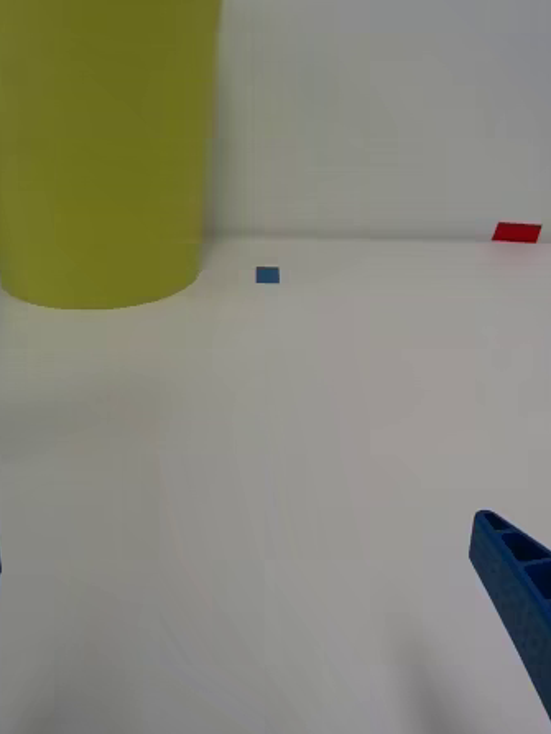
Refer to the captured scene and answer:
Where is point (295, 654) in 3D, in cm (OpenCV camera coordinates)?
(0.6, 9.4, 21.5)

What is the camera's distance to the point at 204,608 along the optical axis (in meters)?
0.23

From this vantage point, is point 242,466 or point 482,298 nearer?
point 242,466

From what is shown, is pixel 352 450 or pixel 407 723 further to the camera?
pixel 352 450

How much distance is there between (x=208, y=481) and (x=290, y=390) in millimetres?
93

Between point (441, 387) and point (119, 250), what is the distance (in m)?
0.23

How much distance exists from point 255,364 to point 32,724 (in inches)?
9.50

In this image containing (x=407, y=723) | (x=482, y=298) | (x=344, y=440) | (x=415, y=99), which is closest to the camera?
(x=407, y=723)

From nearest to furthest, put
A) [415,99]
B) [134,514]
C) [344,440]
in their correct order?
[134,514]
[344,440]
[415,99]

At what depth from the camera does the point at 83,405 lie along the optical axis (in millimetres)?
339

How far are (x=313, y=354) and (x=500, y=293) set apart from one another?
19.9 cm

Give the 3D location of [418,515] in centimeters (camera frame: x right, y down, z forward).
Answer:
(6.0, 6.3, 28.1)

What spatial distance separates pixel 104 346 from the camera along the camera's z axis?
0.40m

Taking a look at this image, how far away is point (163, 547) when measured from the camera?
0.831ft

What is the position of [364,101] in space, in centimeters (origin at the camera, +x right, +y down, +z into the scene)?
(7.7, -23.1, 56.1)

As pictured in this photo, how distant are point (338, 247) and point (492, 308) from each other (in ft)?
0.54

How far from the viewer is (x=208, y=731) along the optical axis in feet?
0.62

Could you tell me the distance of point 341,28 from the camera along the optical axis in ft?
1.73

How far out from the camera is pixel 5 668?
200mm

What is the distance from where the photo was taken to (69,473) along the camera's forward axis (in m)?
0.29

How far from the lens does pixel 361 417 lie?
0.35 m

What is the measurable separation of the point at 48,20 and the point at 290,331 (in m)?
0.24
